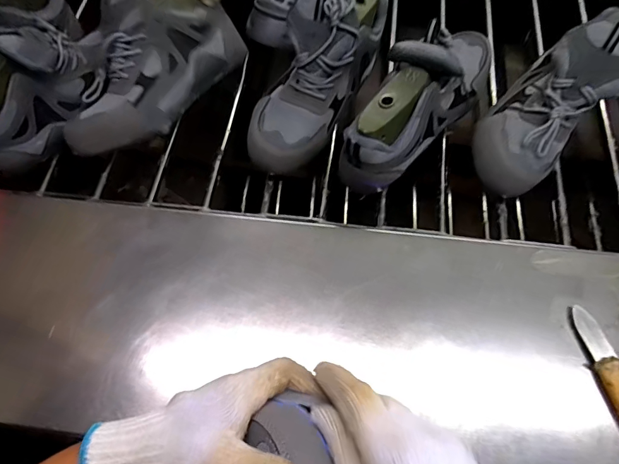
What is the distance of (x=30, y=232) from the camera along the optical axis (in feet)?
1.49

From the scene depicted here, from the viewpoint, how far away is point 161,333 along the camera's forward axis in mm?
395

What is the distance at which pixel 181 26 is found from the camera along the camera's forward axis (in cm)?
49.8

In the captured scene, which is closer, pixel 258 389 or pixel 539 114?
pixel 258 389

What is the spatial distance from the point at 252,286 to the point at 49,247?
23.1 centimetres

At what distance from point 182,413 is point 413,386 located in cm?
21.1

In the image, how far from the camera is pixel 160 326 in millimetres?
397

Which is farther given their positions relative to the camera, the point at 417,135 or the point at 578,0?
the point at 578,0

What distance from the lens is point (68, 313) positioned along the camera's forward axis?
1.309 ft

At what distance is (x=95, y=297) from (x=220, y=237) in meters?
0.14

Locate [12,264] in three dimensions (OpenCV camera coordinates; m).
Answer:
(-0.321, 0.036, 0.432)

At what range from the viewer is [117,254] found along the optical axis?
433 millimetres

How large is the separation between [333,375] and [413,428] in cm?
6.3

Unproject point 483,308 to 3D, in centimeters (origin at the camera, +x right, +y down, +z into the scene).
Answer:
(17.0, 7.6, 40.6)

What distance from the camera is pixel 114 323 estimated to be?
1.301 feet

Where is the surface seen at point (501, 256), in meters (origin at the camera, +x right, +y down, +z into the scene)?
(0.196, 0.027, 0.430)

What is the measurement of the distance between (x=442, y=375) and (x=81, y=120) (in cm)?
47.1

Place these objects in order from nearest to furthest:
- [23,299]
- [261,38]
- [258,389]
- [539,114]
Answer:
[258,389]
[23,299]
[539,114]
[261,38]

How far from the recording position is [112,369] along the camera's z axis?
1.242ft

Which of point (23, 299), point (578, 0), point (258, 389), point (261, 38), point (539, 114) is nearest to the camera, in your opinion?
point (258, 389)

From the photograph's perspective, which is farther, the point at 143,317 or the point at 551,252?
the point at 551,252

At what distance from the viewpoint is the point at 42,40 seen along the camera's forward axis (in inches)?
18.40

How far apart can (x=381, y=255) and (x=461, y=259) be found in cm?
8.0
